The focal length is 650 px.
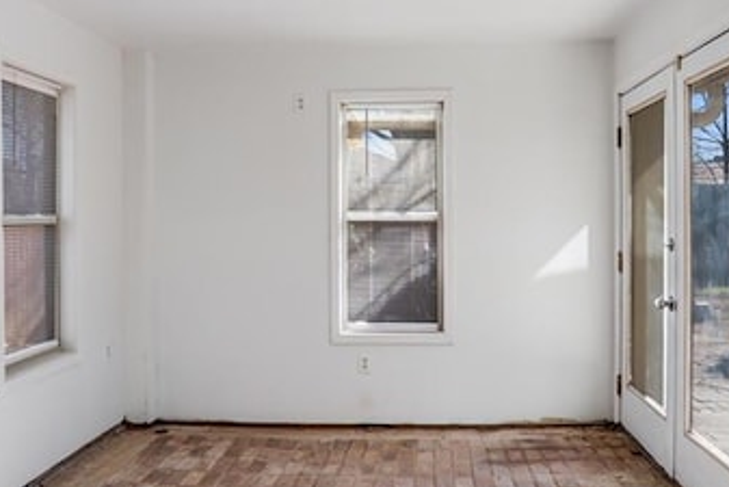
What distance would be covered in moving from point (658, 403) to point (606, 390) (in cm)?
65

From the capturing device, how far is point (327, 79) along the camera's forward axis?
4.19m

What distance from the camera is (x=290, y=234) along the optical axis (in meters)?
4.26

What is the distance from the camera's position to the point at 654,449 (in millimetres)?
3565

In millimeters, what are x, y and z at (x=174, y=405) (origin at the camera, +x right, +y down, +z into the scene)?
(-1255, 1064, 4362)

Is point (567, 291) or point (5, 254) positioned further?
point (567, 291)

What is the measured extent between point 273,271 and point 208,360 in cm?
73

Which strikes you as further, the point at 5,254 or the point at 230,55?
the point at 230,55

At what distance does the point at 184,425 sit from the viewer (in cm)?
432

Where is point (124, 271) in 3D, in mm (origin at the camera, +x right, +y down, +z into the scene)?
(-1575, 177, 4307)

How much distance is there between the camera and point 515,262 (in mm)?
4176

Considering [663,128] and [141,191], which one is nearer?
[663,128]

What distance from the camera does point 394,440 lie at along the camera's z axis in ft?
13.3

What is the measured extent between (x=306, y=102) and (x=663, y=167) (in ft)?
7.15

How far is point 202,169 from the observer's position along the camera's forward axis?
4.28 meters

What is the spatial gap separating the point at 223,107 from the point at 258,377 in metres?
1.79

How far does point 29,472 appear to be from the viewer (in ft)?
11.0

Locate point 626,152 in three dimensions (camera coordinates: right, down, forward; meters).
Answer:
(1.61, -0.56, 3.96)

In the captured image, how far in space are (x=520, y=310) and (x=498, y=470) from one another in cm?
106

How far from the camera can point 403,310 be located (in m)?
4.36

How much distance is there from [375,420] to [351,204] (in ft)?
4.65
